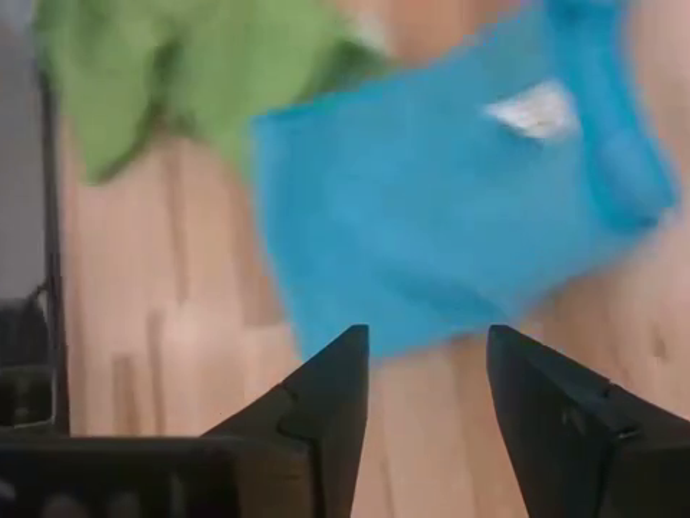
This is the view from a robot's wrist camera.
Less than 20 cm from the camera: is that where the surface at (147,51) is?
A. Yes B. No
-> B. No
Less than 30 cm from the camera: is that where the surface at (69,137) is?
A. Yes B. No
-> B. No
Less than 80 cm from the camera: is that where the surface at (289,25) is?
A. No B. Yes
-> B. Yes
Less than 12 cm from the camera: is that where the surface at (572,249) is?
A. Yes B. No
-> B. No
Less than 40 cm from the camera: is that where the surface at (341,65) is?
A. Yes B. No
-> A. Yes
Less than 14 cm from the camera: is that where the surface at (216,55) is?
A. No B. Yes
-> A. No
